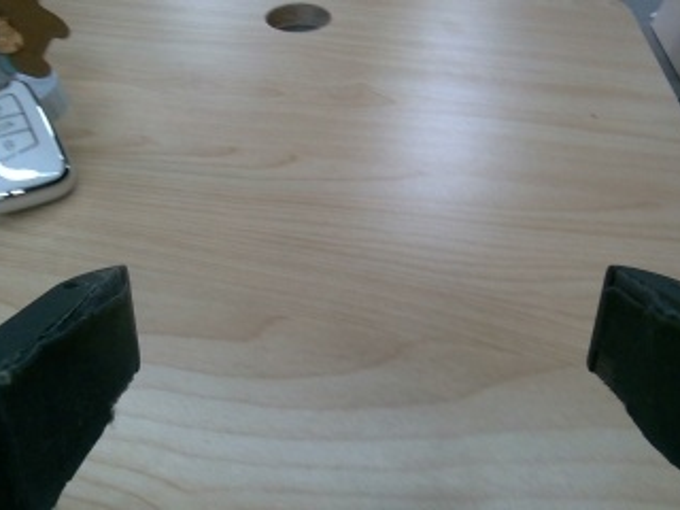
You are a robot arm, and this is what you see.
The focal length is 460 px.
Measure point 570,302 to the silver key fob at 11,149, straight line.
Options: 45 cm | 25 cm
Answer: 25 cm
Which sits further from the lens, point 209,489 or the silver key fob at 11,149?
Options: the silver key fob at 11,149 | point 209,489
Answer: the silver key fob at 11,149
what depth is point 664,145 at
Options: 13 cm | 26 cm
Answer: 26 cm
